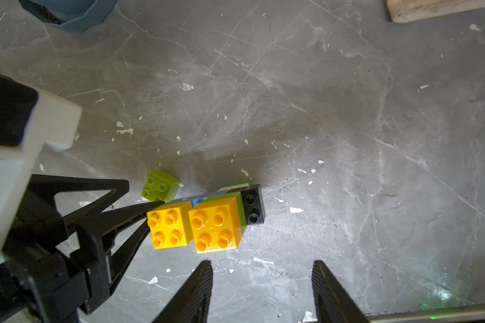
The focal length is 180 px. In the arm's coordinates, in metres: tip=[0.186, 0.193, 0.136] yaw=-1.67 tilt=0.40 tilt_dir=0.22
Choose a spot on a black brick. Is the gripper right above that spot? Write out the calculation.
Black brick: pixel (254, 207)
Where the gripper would land: (274, 198)
Error right in the image ≈ -0.017 m
Error up in the image ≈ 0.004 m
Image right, in the arm's axes = (cos(yaw), sin(yaw)) = (cos(-1.67), sin(-1.67)) = (-0.099, -0.995)
Image up, in the arm's axes = (-sin(yaw), cos(yaw)) = (0.995, -0.099)
Move = error right × image right + error up × image up = -0.017 × (-0.099, -0.995) + 0.004 × (0.995, -0.099) = (0.006, 0.017) m
New position = tip + move = (0.186, 0.193) + (0.006, 0.017) = (0.192, 0.210) m
Length of the move = √(0.006² + 0.017²) = 0.018 m
Lined up (within 0.02 m)? 0.018 < 0.02, so yes
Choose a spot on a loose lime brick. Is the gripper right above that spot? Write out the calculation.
Loose lime brick: pixel (159, 186)
Where the gripper would land: (274, 198)
Error right in the image ≈ -0.134 m
Error up in the image ≈ 0.015 m
Image right, in the arm's axes = (cos(yaw), sin(yaw)) = (cos(-1.67), sin(-1.67)) = (-0.099, -0.995)
Image up, in the arm's axes = (-sin(yaw), cos(yaw)) = (0.995, -0.099)
Move = error right × image right + error up × image up = -0.134 × (-0.099, -0.995) + 0.015 × (0.995, -0.099) = (0.028, 0.132) m
New position = tip + move = (0.186, 0.193) + (0.028, 0.132) = (0.214, 0.325) m
Length of the move = √(0.028² + 0.132²) = 0.135 m
Lined up (within 0.02 m)? 0.135 ≥ 0.02, so no
